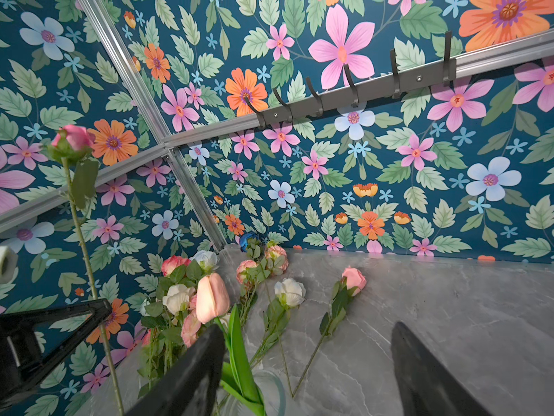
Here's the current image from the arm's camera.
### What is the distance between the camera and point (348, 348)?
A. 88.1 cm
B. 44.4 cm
B.

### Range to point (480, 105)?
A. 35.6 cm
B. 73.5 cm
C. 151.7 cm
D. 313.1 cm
A.

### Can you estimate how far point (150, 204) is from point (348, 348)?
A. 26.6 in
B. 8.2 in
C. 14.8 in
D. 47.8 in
A.

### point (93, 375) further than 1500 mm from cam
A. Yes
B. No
B.

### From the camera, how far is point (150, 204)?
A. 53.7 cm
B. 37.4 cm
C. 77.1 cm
C.

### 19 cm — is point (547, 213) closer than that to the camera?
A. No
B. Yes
A.

